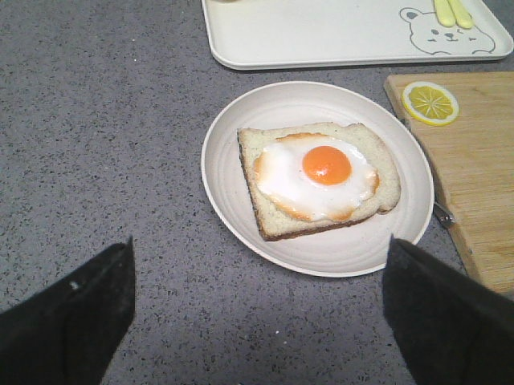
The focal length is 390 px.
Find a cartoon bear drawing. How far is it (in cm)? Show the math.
Location: (432, 38)
Endpoints: (410, 25), (489, 52)
Span in pixels = sqrt((489 - 410)**2 + (52 - 25)**2) = 83 px
Real span ~ 10.0 cm
Depth = focal length * real span / span in pixels = 390 * 10.0 / 83 = 47.0 cm
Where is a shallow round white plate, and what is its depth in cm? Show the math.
Location: (354, 250)
Endpoints: (204, 141), (429, 216)
Span in pixels = sqrt((429 - 204)**2 + (216 - 141)**2) = 237 px
Real span ~ 19.6 cm
Depth = focal length * real span / span in pixels = 390 * 19.6 / 237 = 32.3 cm
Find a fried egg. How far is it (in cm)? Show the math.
Location: (316, 176)
Endpoints: (278, 139), (352, 213)
Span in pixels = sqrt((352 - 278)**2 + (213 - 139)**2) = 105 px
Real span ~ 8.9 cm
Depth = focal length * real span / span in pixels = 390 * 8.9 / 105 = 33.1 cm
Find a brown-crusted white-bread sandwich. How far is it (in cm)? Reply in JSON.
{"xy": [277, 224], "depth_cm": 30.7}
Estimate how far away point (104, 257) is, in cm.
9.0
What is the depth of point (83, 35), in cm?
42.5
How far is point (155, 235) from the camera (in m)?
0.309
